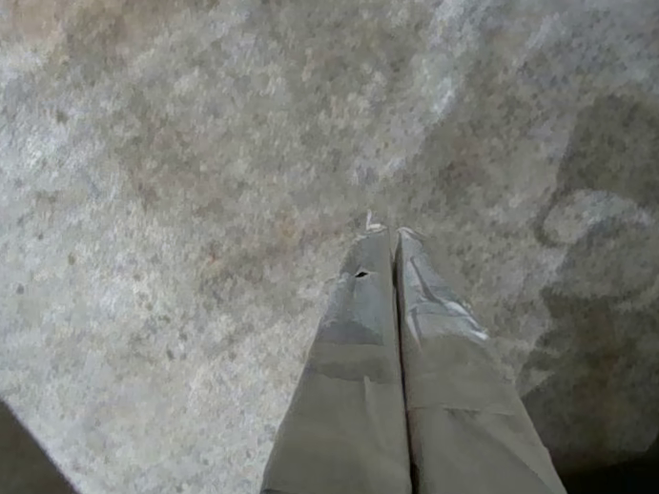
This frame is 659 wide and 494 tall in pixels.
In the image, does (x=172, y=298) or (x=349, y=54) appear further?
(x=172, y=298)

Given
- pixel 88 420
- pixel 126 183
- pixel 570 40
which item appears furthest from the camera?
pixel 88 420

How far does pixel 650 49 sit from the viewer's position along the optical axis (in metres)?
0.437

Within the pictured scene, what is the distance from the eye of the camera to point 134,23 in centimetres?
45.1

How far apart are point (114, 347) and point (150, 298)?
0.054 m

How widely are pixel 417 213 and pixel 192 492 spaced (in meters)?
0.309

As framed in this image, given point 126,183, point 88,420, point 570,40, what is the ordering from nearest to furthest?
point 570,40, point 126,183, point 88,420

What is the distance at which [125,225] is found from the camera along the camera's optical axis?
0.482m

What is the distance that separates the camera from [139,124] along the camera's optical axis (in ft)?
1.526

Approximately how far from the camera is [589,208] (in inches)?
18.19

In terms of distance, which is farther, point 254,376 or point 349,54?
point 254,376

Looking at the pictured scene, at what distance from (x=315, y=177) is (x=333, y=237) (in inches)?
1.88

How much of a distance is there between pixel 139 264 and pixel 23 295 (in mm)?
102

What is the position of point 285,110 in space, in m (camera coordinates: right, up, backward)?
(-0.032, 0.100, -0.457)

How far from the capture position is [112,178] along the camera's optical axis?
47.5 centimetres

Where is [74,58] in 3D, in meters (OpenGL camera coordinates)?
(-0.186, 0.137, -0.458)

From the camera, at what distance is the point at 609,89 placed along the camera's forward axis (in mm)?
444

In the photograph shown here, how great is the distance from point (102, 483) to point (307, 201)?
1.010ft

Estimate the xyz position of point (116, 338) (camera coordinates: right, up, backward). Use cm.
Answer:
(-17.4, -7.5, -50.1)

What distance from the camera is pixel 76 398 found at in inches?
20.24

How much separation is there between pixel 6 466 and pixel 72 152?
28.6 centimetres

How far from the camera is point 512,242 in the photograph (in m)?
0.470

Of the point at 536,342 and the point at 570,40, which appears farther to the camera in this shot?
the point at 536,342
